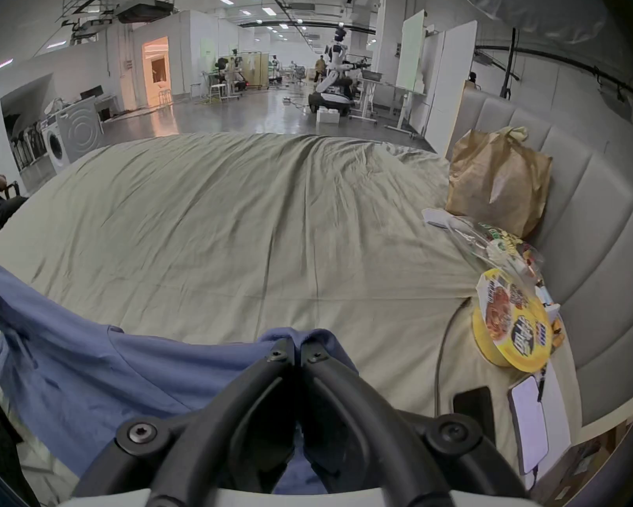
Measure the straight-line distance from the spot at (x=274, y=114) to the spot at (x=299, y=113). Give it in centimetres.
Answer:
43.6 cm
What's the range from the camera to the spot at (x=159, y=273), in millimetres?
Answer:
299 mm
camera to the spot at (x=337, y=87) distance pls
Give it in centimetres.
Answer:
329.2 cm
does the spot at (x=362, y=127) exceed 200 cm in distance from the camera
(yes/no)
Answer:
yes
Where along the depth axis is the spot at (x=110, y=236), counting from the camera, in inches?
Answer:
13.0 in
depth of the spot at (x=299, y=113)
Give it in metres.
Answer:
3.346 m
